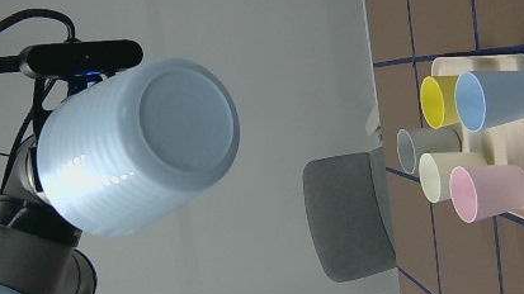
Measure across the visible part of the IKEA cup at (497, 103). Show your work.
Physical size ~ 6.5 cm
Edges: (497, 71), (497, 124)
Size in pixels = 124 - 71 = 53 px
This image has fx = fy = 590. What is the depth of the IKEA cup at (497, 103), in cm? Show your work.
Depth = focal length * physical size / size in pixels = 590 * 6.5 / 53 = 72.4 cm
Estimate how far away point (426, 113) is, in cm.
87.6
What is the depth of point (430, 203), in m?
1.131
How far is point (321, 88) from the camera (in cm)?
253.2
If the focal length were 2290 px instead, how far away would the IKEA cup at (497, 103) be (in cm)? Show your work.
Depth = focal length * physical size / size in pixels = 2290 * 6.5 / 53 = 280.8 cm
